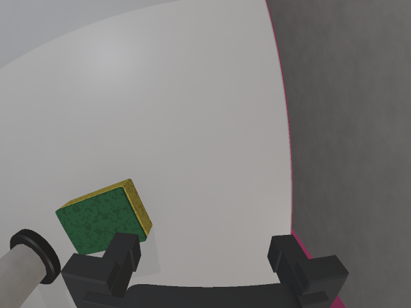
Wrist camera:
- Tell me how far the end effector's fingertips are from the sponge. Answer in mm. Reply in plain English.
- approx 122 millimeters
